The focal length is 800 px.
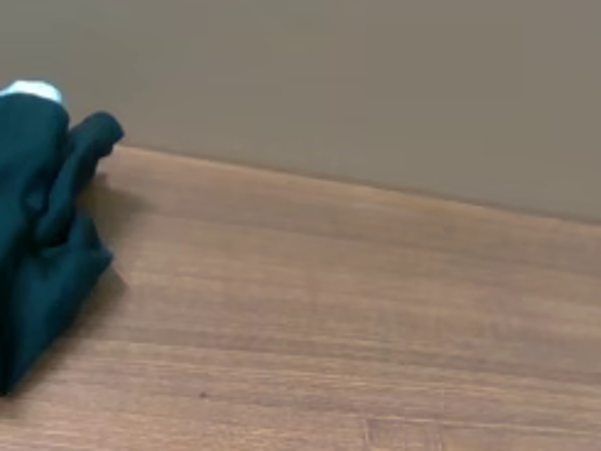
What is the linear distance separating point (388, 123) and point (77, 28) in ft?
0.765

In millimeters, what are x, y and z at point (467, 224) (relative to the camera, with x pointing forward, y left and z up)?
(605, -129, 1)

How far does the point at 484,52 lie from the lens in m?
0.585

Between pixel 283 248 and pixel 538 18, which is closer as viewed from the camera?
pixel 283 248

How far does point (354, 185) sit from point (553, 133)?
0.530 feet

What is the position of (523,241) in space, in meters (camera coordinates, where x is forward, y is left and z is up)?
(0.596, -0.171, -0.012)

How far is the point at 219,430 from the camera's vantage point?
360 millimetres

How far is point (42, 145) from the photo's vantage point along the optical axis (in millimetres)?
457

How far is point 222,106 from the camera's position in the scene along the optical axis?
1.988 ft

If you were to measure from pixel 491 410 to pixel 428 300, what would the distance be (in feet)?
0.343

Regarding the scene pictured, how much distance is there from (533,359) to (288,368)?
0.151m

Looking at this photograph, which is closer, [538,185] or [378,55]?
[378,55]

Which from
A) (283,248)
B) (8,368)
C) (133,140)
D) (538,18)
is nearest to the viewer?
(8,368)

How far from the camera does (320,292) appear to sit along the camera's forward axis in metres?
0.479

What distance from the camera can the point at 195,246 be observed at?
0.503 metres

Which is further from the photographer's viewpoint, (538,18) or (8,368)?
(538,18)

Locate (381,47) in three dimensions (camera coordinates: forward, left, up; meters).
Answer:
(0.583, -0.060, 0.128)

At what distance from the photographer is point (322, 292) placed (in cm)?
48.0

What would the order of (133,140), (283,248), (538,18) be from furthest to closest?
1. (133,140)
2. (538,18)
3. (283,248)

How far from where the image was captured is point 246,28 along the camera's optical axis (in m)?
0.576

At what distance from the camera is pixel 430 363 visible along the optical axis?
1.422 feet

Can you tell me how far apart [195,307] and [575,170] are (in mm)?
351

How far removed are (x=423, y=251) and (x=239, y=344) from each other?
0.184 meters
